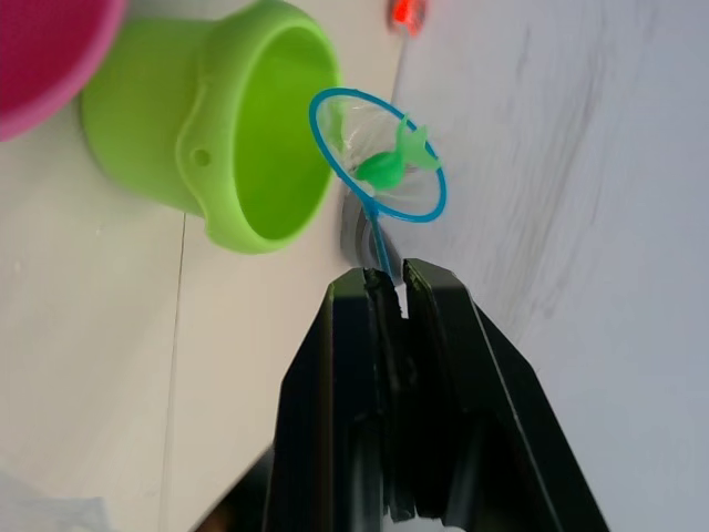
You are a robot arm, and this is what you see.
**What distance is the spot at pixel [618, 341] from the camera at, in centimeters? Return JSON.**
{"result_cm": 54.8}

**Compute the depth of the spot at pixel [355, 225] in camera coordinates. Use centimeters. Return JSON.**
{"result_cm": 48.0}

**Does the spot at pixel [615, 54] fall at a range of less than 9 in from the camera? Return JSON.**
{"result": false}

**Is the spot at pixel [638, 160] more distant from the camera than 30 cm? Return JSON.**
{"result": true}

